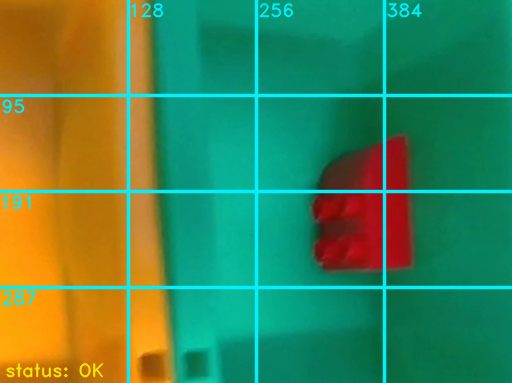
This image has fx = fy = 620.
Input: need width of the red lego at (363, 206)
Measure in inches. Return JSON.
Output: {"answer_in": 1.4}
